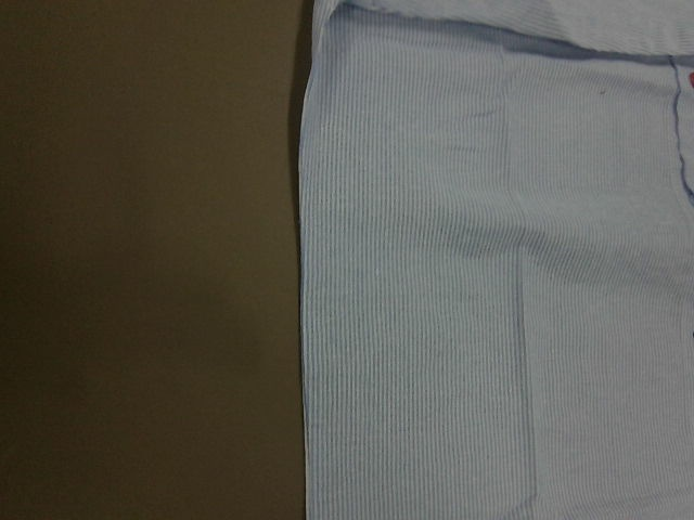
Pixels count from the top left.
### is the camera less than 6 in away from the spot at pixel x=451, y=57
Nope.

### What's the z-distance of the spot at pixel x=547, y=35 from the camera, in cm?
30.8

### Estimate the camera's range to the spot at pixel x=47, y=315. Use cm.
22.6

